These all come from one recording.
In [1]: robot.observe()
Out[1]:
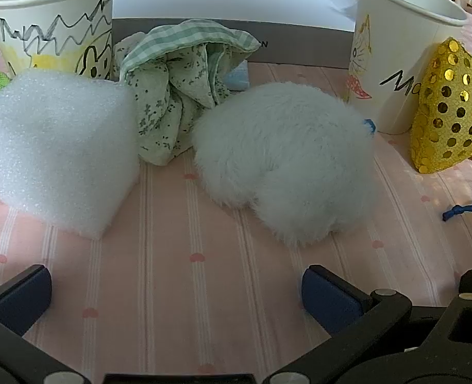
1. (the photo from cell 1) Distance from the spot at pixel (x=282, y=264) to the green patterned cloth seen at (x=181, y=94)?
9.3 centimetres
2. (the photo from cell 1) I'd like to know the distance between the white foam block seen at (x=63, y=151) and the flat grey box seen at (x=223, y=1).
31.2 centimetres
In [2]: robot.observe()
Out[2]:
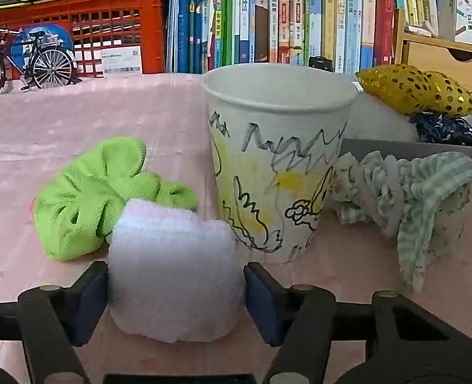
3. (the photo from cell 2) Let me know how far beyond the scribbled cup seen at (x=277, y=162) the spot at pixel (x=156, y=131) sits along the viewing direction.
18.6 centimetres
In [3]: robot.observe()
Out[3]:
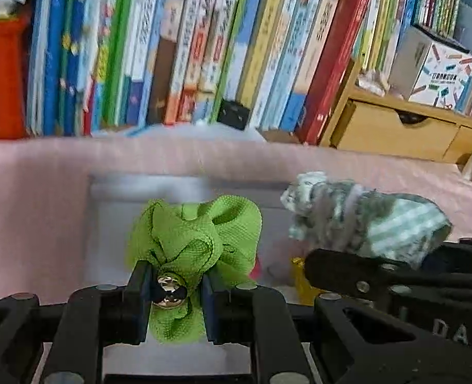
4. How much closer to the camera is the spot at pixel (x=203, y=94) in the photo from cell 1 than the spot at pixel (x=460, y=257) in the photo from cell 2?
2.9 centimetres
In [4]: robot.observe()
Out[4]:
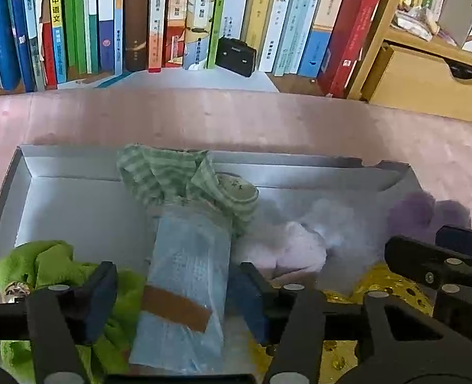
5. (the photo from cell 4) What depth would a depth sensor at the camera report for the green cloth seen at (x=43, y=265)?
14.5 centimetres
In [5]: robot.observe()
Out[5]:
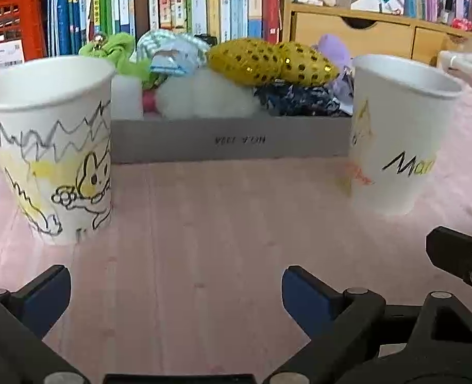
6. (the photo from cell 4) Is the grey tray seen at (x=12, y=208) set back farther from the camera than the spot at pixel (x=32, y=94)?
no
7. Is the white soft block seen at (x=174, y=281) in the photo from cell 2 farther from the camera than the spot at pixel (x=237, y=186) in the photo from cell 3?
no
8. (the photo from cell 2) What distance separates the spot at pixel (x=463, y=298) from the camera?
17.7 centimetres
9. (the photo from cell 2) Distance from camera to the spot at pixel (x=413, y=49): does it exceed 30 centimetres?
yes
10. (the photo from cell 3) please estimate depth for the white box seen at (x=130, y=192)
32.4 centimetres
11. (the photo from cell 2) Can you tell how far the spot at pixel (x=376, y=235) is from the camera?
22.6 centimetres
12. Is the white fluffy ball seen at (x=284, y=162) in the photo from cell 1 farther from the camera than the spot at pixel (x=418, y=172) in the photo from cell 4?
no
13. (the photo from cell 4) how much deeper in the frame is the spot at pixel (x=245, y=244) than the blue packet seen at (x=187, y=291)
3.6 centimetres
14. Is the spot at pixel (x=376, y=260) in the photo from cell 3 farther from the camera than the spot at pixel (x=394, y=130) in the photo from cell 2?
no
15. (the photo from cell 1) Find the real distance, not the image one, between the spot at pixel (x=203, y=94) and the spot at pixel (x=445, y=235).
14.7 centimetres
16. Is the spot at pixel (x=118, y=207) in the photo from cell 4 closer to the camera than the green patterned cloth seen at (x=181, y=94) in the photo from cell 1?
no
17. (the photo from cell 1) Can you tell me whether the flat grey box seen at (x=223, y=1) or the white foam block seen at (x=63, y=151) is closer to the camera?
the white foam block
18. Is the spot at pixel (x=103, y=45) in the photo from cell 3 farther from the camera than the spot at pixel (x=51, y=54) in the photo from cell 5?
no
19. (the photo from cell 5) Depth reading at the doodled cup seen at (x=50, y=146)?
16.0 centimetres
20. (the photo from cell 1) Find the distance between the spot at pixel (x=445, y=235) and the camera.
18.7 centimetres
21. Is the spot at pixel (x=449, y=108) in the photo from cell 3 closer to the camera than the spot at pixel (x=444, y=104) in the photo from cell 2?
no
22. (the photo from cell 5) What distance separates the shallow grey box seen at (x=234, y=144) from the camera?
27.9 centimetres
